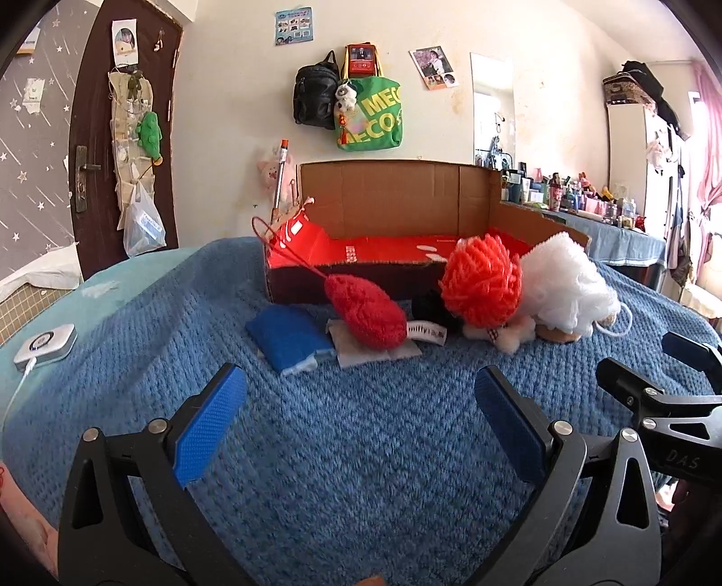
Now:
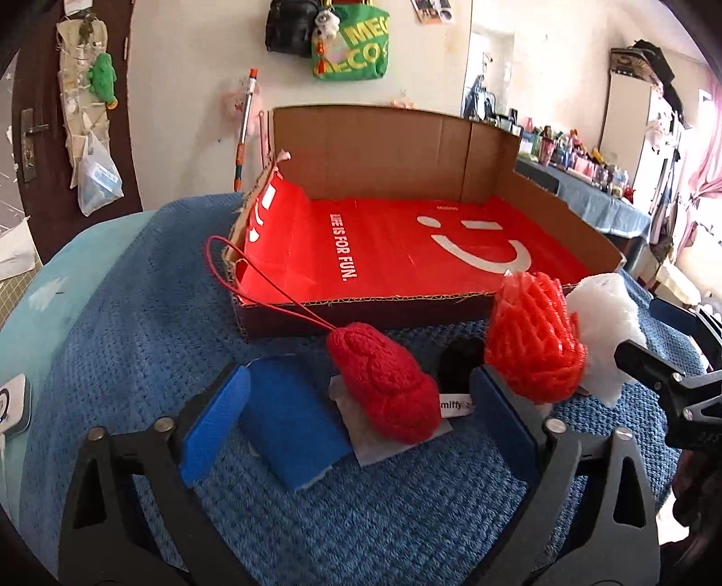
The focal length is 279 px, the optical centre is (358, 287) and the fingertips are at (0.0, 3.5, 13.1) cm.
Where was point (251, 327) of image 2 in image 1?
[275, 290]
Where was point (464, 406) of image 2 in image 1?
[429, 332]
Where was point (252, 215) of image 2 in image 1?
[283, 230]
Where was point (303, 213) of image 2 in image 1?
[323, 244]
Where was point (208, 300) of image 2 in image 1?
[245, 285]
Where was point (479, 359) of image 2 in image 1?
[440, 298]
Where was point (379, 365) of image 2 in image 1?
[356, 286]
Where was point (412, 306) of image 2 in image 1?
[390, 270]
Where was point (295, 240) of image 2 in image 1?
[315, 255]
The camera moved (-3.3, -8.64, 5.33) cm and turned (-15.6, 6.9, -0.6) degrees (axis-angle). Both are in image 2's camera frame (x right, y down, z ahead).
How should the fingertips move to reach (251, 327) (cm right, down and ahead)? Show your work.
Match in image 1: (275, 290)
Lens distortion: small
Corrected for the turn = (275, 290) rotated by (15.6, -6.9, 0.6) degrees = (233, 209)
Disparity in y = 209 - 327 = -118 px
Pixels from centre = 209 - 287 = -78 px
Depth = (focal length × move down - pixels from centre × move ahead) / disparity = (279 × (-8.64) - (-78) × 5.33) / (-118) = (-2410.56 - (-415.74)) / (-118) = -1994.82 / (-118) = 16.9 cm
Right of the camera ≈ -6.9 cm
Down from the camera ≈ 2.5 cm
From the fingertips = (right, down, depth) - fingertips = (-6.9, 2.5, 16.9) - (0.0, 3.5, 13.1) = (-6.9, -1.0, 3.8) cm
Would the fingertips close on that exact spot? no
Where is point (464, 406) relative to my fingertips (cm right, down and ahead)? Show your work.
Match in image 1: (429, 332)
Lens distortion: too large to triangulate
Depth by eye ≈ 13.7 cm
Right of the camera ≈ 5.9 cm
Down from the camera ≈ 6.6 cm
From the fingertips = (right, down, depth) - fingertips = (5.9, 6.6, 13.7) - (0.0, 3.5, 13.1) = (5.9, 3.1, 0.6) cm
Would the fingertips close on that exact spot? no
